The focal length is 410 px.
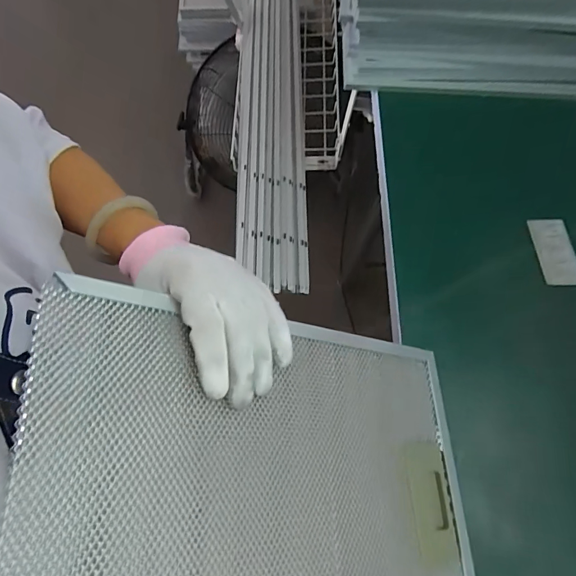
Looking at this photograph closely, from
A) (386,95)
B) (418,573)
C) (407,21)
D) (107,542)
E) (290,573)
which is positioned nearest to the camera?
(107,542)

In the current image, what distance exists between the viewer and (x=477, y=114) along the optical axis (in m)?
0.533

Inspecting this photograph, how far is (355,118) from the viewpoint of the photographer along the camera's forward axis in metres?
1.169

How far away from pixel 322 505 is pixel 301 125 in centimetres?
69.2

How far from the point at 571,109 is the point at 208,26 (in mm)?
847

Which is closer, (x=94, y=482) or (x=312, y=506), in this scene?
(x=94, y=482)

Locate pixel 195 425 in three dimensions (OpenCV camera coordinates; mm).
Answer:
(-65, 93, 269)

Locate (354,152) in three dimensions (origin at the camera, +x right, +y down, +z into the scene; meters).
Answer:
(0.180, -0.393, 1.250)

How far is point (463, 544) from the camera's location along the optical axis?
343mm

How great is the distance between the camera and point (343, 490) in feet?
1.037

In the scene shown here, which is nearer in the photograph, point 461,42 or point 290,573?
point 290,573

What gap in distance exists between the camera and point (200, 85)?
1.112 metres

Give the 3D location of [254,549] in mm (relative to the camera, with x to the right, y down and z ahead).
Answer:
(-24, 176, 268)

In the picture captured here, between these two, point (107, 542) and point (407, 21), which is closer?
point (107, 542)

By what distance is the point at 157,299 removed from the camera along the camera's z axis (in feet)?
0.815

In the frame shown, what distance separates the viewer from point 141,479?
248mm

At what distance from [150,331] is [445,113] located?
1.570ft

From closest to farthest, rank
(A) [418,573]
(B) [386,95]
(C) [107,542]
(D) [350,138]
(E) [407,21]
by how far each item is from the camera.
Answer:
(C) [107,542] < (A) [418,573] < (E) [407,21] < (B) [386,95] < (D) [350,138]

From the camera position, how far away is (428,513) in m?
0.338

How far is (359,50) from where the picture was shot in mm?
538

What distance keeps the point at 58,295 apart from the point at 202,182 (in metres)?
1.114

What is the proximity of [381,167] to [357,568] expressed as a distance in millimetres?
429

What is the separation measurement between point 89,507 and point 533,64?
0.652m
